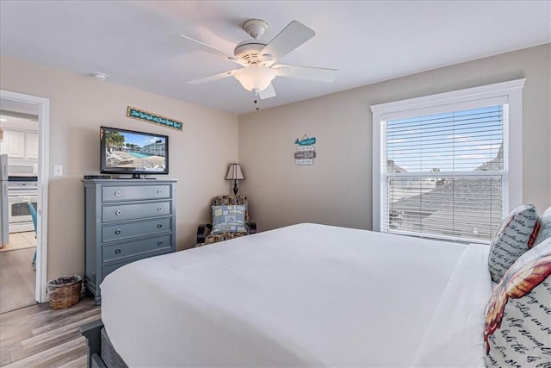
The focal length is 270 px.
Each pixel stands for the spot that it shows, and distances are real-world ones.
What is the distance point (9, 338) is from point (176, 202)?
2.15 meters

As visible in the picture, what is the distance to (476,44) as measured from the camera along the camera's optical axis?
2299 millimetres

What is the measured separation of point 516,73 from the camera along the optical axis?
240 cm

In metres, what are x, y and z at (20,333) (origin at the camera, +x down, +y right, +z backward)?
(1.21, -2.08, -2.18)

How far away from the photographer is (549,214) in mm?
1260

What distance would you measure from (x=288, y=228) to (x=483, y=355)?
74.0 inches

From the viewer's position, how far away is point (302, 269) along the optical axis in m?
1.43

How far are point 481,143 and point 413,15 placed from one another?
150 centimetres

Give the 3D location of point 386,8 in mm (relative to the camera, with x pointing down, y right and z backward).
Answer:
(-1191, 756, -1814)

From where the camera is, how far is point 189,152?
4090mm

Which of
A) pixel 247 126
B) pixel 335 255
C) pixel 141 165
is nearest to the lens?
pixel 335 255

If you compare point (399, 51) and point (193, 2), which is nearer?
point (193, 2)

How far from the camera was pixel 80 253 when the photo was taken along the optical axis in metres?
3.01

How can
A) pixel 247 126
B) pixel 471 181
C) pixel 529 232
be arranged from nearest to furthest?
pixel 529 232 → pixel 471 181 → pixel 247 126

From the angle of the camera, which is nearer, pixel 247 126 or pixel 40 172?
pixel 40 172

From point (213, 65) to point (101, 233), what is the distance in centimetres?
208

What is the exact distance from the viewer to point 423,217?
2.99 metres

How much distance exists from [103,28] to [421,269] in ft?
8.93

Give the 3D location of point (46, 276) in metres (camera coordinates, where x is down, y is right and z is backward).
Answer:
(0.96, -2.38, -2.78)

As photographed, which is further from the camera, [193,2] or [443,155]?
[443,155]

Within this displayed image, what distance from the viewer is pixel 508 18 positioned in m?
1.94

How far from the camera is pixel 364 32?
6.90ft

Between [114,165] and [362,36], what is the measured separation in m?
2.92
